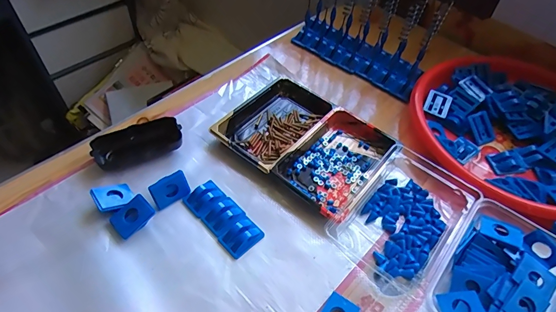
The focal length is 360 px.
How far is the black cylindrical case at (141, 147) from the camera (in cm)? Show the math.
Edge pixels: (91, 156), (181, 126)
Physical size ≈ 12.5 cm
Size in pixels = √((181 − 91)² + (156 − 126)²) = 95 px
Depth = focal length × physical size ÷ size in pixels = 360 × 12.5 ÷ 95 = 47.4 cm
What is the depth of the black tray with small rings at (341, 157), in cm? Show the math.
Edge pixels: (366, 123), (304, 199)
Physical size ≈ 12.9 cm
Size in pixels = √((366 − 304)² + (199 − 123)²) = 98 px
Depth = focal length × physical size ÷ size in pixels = 360 × 12.9 ÷ 98 = 47.4 cm
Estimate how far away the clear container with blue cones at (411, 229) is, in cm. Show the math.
Edge pixels: (471, 188), (378, 289)
Physical size ≈ 16.5 cm
Size in pixels = √((471 − 378)² + (289 − 188)²) = 137 px
Depth = focal length × physical size ÷ size in pixels = 360 × 16.5 ÷ 137 = 43.4 cm
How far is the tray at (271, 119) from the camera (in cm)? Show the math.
Edge pixels: (235, 153), (306, 88)
Physical size ≈ 13.7 cm
Size in pixels = √((306 − 235)² + (153 − 88)²) = 96 px
Depth = focal length × physical size ÷ size in pixels = 360 × 13.7 ÷ 96 = 51.4 cm
